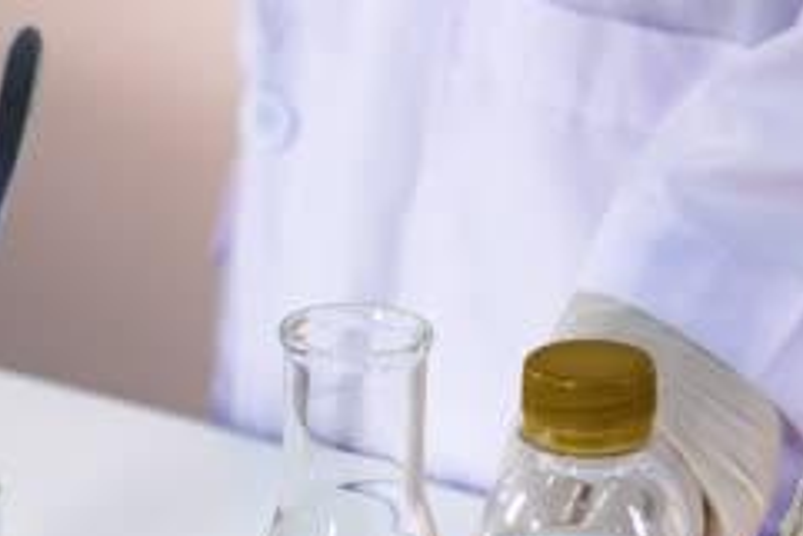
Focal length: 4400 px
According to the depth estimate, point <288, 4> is 155 centimetres from the camera.
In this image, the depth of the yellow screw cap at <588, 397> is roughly 106 centimetres.
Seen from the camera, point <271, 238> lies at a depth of 157 centimetres.
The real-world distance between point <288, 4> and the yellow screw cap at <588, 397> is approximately 51 centimetres.
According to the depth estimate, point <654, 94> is 147 centimetres from the camera.
